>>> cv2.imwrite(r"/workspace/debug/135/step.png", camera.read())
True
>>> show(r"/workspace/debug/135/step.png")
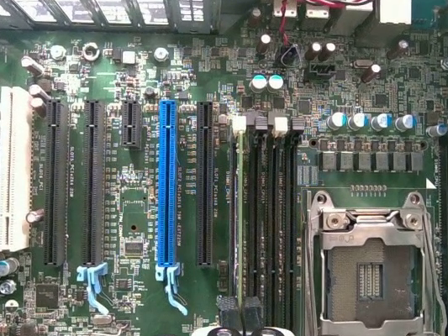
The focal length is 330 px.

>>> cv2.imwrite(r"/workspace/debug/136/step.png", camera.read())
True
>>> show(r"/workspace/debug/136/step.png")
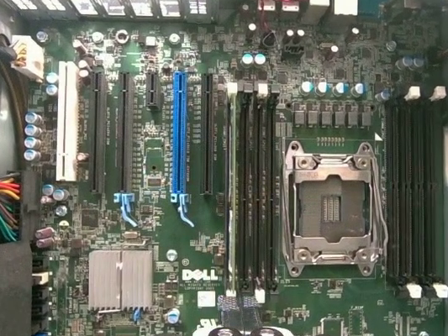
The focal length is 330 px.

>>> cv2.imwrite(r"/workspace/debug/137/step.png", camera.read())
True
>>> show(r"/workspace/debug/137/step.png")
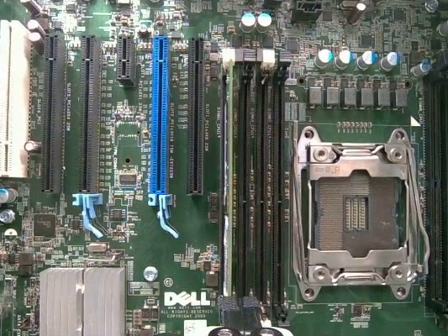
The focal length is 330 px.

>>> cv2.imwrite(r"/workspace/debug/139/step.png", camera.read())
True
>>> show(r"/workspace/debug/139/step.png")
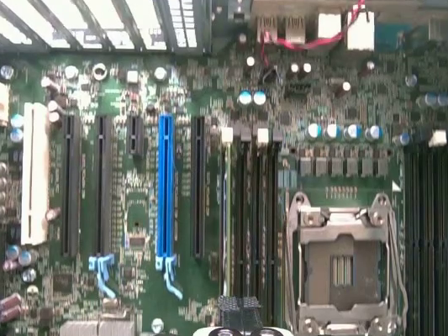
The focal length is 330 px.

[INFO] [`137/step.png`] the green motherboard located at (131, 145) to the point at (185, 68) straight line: 57mm.
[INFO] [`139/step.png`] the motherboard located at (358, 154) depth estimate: 224mm.
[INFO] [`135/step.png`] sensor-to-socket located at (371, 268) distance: 188mm.
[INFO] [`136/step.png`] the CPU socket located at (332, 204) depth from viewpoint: 253mm.
